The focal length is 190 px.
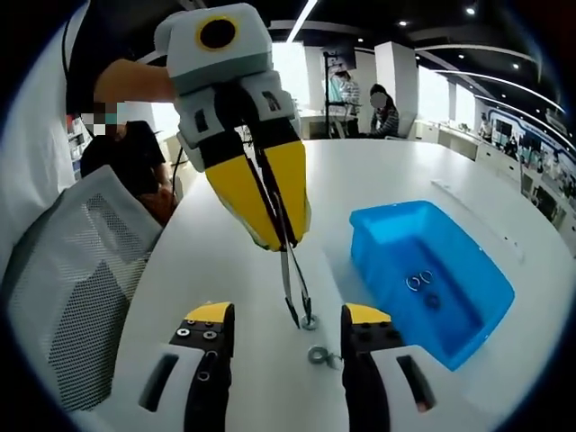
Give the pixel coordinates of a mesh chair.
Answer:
(81, 270)

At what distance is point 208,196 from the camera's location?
0.360 meters

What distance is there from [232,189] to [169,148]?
4.273 meters

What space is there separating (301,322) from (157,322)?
14.6 centimetres

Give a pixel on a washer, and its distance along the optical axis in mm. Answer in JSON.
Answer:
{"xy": [309, 322], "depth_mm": 143}

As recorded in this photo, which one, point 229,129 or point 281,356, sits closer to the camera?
point 229,129

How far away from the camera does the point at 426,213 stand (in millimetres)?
194

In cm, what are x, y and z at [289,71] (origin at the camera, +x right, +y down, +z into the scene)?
(0.2, -299.5, 298.4)

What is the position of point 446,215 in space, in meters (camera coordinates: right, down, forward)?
(0.181, -0.005, 0.163)

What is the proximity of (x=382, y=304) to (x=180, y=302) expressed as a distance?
0.196 metres

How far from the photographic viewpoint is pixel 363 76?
2.965 m

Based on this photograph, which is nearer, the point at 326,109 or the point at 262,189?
the point at 262,189

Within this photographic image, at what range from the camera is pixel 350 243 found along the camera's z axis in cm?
22.1

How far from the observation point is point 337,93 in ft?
4.970

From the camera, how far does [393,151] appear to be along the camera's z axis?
563 mm

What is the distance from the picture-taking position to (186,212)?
12.29 inches

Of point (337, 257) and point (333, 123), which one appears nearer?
point (337, 257)

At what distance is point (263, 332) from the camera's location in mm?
139

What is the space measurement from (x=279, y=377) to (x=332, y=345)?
0.049 meters

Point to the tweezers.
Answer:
(286,280)
